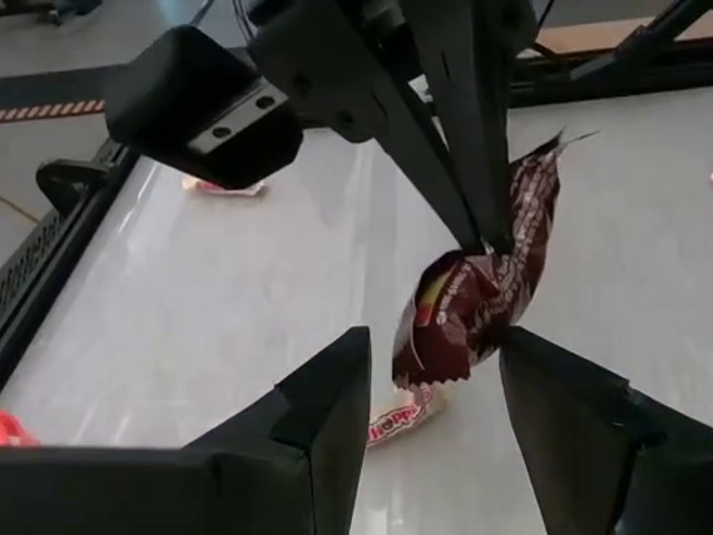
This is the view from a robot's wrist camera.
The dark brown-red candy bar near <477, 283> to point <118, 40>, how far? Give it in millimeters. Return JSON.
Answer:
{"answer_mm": 3577}
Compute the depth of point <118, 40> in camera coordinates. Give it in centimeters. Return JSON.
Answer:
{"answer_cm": 307.0}
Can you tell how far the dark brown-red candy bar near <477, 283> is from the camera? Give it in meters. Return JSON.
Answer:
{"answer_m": 0.132}
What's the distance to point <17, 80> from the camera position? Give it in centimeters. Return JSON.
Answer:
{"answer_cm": 291.4}
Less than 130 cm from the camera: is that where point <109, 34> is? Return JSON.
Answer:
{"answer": false}
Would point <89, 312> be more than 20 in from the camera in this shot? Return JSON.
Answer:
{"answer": false}
